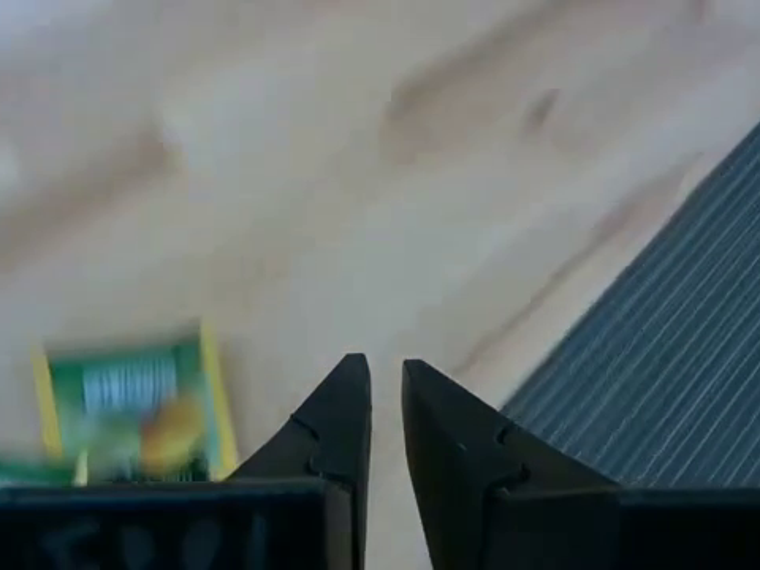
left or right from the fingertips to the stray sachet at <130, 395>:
left
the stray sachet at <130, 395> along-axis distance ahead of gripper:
7.3 centimeters
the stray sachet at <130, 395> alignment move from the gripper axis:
left: 9.2 centimeters; down: 4.9 centimeters
